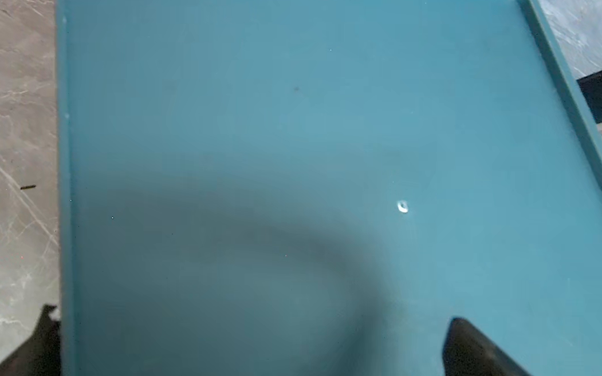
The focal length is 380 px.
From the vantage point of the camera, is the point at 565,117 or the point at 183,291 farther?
the point at 565,117

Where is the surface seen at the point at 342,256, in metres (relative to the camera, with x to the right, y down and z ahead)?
(0.011, 0.017, 0.117)

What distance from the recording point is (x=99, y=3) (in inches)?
3.92

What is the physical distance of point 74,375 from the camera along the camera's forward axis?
0.088m

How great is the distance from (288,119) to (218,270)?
46mm

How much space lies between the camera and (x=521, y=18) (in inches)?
6.56

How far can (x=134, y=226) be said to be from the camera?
97 mm

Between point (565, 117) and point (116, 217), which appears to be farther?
point (565, 117)

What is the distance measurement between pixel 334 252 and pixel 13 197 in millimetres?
267

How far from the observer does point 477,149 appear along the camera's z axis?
0.143 metres

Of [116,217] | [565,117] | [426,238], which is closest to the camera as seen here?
[116,217]

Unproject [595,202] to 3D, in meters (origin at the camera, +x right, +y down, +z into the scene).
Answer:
(0.108, 0.003, 0.158)

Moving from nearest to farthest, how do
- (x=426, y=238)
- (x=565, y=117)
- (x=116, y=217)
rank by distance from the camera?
(x=116, y=217), (x=426, y=238), (x=565, y=117)

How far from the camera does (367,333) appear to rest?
0.383 ft

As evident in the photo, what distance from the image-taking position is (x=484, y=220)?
0.138 meters

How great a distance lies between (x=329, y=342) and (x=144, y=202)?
0.061 meters

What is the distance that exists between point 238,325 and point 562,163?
0.133m

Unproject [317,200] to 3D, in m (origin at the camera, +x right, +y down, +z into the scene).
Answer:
(0.004, 0.003, 0.117)

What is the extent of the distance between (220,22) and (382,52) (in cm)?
5.9

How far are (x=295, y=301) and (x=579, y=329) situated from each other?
96mm

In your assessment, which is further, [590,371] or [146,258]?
[590,371]

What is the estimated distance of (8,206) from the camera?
0.264m

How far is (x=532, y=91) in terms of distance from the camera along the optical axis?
0.160 m
